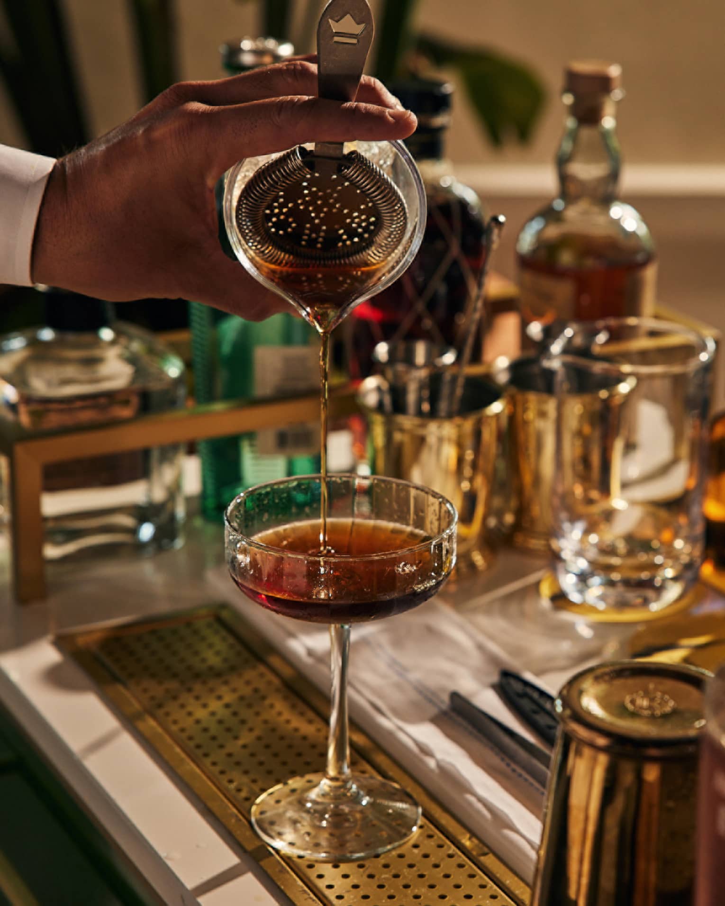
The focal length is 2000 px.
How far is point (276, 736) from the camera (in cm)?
98.2
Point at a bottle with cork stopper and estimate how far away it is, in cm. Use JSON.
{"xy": [587, 220], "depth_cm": 123.6}
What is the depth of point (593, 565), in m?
1.10
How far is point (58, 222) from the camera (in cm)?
97.3
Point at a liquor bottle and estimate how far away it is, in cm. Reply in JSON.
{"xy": [251, 360], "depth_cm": 118.9}
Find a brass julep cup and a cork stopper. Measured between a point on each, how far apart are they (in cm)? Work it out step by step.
Brass julep cup: at (443, 454), depth ~ 110.5 cm
Cork stopper: at (592, 77), depth ~ 119.2 cm
Difference across the image ~ 24.2 cm
Depth difference = 119.2 - 110.5 = 8.7 cm
Straight-line distance = sqrt(difference across the image**2 + depth difference**2) = sqrt(24.2**2 + 8.7**2) = 25.7 cm
